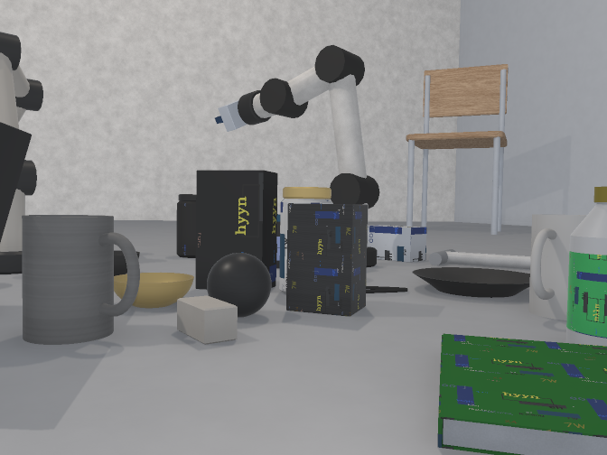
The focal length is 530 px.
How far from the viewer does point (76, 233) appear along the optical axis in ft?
1.420

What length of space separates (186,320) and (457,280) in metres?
0.475

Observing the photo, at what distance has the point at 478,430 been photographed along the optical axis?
25.5 centimetres

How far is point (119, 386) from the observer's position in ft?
1.102

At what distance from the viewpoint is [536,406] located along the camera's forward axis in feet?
0.892

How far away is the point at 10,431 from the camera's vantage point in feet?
0.882

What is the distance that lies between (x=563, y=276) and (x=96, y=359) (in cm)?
46.2

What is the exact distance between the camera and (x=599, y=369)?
0.336m

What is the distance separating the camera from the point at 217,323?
443 mm

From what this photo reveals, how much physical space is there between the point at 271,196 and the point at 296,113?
431mm

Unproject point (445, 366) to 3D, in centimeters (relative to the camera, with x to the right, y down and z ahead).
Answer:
(9.1, 8.9, 33.7)

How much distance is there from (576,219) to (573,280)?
13.1cm

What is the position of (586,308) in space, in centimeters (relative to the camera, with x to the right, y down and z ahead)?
(23.2, 6.6, 43.1)

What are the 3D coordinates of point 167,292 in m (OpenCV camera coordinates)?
(-0.147, 0.071, 0.573)

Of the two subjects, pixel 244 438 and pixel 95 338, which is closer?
pixel 244 438

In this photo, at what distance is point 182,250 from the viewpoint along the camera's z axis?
3.709 feet

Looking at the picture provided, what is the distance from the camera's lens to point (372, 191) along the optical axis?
40.50 inches

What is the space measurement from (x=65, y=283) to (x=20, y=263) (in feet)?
1.600

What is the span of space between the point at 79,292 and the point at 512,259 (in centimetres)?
83.5
